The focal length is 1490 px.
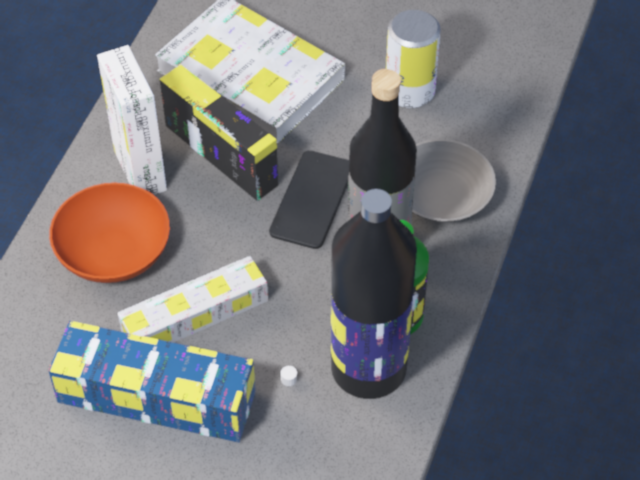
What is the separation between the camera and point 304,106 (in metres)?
1.932

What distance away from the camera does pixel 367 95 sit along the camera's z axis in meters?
1.968

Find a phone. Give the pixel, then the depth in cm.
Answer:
[311,200], 185.4 cm

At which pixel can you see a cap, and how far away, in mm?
[288,376], 1695 mm

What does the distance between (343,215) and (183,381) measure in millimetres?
341

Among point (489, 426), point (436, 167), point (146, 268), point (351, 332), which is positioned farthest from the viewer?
point (489, 426)

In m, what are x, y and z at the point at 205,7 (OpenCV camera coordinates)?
(-0.159, -0.323, 2.066)

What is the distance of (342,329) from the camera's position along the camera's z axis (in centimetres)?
160.1

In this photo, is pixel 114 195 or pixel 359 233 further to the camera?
pixel 114 195

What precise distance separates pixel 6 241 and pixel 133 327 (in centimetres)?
105.9

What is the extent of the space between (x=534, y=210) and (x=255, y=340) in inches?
43.85

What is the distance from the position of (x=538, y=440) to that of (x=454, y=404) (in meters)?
0.151

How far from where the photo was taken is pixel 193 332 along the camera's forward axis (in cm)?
174.4

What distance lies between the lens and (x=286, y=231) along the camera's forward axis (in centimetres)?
182.5

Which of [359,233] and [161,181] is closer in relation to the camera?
[359,233]

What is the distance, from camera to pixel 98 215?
1.837m

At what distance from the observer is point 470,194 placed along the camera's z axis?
1863mm

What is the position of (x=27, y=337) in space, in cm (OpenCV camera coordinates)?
(-34.3, 11.4, 174.4)

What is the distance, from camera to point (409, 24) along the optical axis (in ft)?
6.155
